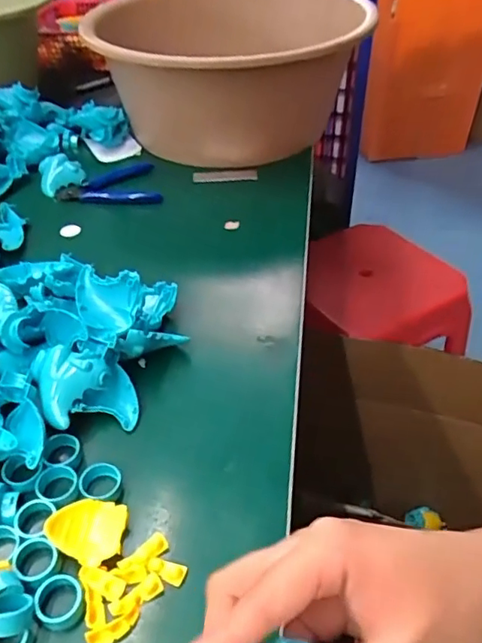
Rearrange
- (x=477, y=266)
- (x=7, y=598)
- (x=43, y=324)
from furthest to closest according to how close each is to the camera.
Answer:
1. (x=477, y=266)
2. (x=43, y=324)
3. (x=7, y=598)

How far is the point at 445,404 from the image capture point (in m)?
0.779

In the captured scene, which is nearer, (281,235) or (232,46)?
(281,235)

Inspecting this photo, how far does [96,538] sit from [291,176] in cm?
48.2

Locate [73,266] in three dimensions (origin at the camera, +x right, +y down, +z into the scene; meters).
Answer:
(-0.147, -0.048, 0.470)

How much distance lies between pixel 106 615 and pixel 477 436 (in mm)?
673

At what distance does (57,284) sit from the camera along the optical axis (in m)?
0.444

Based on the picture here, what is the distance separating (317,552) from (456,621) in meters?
0.058

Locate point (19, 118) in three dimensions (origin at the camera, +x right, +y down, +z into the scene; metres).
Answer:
(-0.278, -0.253, 0.678)

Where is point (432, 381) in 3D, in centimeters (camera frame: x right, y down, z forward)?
(26.2, 8.4, 75.8)

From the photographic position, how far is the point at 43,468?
0.337 m

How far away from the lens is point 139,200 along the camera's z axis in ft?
1.977

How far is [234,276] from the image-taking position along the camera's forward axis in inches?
25.54

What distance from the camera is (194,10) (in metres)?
0.796

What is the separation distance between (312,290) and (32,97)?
0.506m

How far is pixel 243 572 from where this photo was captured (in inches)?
8.79

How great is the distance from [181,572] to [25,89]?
617mm

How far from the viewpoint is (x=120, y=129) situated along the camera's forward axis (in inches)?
28.32

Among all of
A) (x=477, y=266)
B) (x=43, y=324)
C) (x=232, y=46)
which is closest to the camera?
(x=43, y=324)

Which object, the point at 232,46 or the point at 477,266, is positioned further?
the point at 477,266

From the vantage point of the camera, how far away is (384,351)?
74.3 cm

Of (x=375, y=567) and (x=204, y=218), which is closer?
(x=375, y=567)

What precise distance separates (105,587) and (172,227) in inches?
16.38
